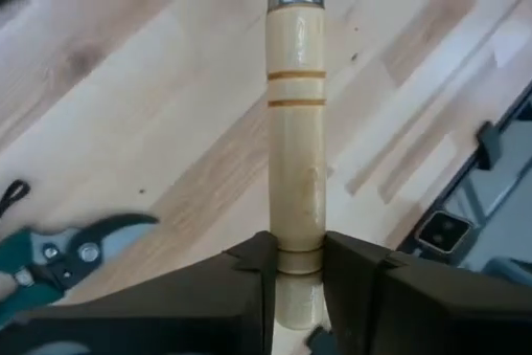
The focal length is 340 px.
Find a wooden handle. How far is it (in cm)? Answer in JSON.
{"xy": [296, 17], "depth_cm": 8.9}
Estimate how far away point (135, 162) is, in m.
0.230
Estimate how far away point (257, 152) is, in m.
0.270
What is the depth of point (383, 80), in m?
0.310
